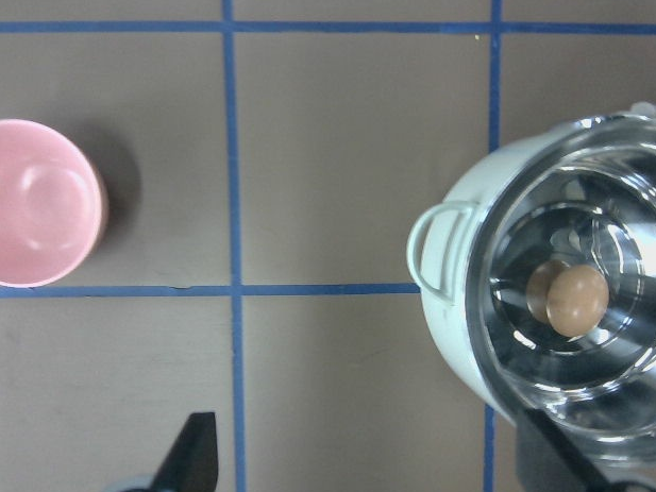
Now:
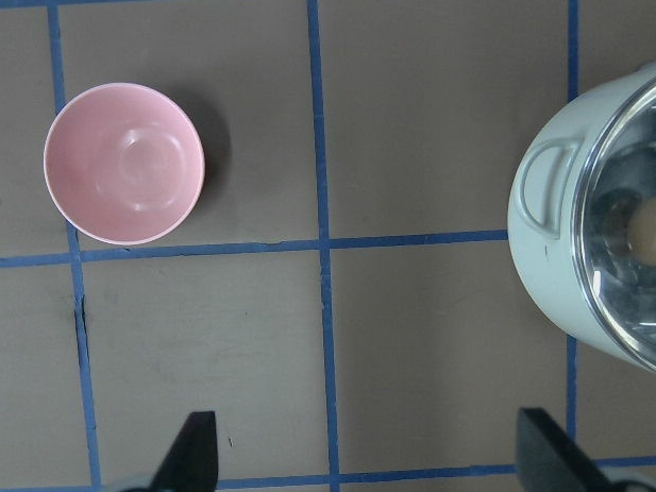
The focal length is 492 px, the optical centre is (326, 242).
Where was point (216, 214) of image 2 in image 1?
[124, 255]
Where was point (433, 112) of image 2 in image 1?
[351, 159]
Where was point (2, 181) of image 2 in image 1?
out of view
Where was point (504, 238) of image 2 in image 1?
[418, 291]
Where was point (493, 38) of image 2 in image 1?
[414, 87]
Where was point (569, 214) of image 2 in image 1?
[461, 280]
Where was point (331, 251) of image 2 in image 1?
[243, 298]
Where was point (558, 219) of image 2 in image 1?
[452, 285]
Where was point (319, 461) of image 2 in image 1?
out of view
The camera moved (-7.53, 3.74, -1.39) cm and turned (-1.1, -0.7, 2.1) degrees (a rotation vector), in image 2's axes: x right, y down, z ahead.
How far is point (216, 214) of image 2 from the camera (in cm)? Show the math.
Match in image 1: (124, 255)
Lens distortion: small
Corrected for the turn = (124, 255) rotated by (1.1, 0.7, -2.1) degrees = (132, 253)
Parallax in x = 132 - 216 = -84 px
Pixels from centre = 132 - 326 = -194 px
Depth = (focal length × move right - pixels from centre × move ahead) / parallax = (492 × (-7.53) - (-194) × (-1.39)) / (-84) = (-3704.76 - 269.66) / (-84) = -3974.42 / (-84) = 47.3 cm
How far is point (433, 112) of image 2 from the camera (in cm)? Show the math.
Match in image 1: (351, 159)
Lens distortion: small
Corrected for the turn = (351, 159) rotated by (1.1, 0.7, -2.1) degrees = (354, 148)
Parallax in x = 354 - 433 = -79 px
Pixels from centre = 354 - 326 = 28 px
Depth = (focal length × move right - pixels from centre × move ahead) / parallax = (492 × (-7.53) - 28 × (-1.39)) / (-79) = (-3704.76 - (-38.92)) / (-79) = -3665.84 / (-79) = 46.4 cm
